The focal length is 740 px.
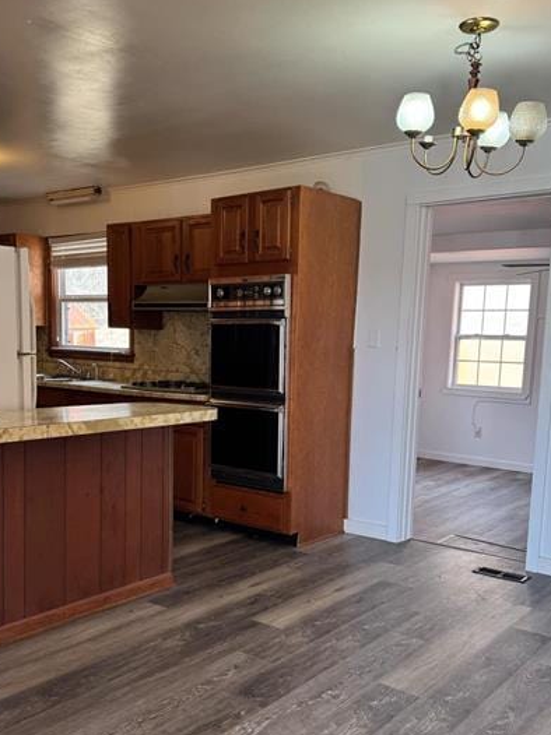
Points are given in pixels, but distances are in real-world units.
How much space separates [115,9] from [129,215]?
3504 mm

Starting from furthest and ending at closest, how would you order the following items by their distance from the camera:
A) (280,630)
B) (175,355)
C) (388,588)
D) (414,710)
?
(175,355)
(388,588)
(280,630)
(414,710)

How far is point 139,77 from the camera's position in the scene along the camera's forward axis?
3532mm

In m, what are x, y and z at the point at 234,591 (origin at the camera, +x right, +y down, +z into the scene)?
(-0.21, 1.17, 3.76)

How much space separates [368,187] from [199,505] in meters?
2.36

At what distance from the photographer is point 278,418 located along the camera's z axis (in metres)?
4.48

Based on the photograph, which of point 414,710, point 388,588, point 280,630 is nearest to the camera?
point 414,710

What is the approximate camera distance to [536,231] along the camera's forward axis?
7.17 metres

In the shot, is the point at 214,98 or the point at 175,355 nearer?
the point at 214,98

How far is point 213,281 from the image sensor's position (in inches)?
189

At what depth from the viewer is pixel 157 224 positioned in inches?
222

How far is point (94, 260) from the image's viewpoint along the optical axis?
6.55 metres

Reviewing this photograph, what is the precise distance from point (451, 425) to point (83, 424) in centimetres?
587

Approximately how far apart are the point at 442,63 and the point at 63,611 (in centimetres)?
295

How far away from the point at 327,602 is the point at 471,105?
2330 millimetres

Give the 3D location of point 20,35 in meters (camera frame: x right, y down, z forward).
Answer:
(-1.03, -1.33, 3.04)

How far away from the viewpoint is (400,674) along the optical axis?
291 cm

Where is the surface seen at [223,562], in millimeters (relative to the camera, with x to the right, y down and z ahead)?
(-306, 1142, 4243)

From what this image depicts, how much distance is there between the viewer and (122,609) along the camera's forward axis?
3445 millimetres

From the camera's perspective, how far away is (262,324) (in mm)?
4524

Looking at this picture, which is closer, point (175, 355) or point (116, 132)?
point (116, 132)

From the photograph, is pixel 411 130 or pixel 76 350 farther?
pixel 76 350

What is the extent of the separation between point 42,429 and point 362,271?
2723 mm
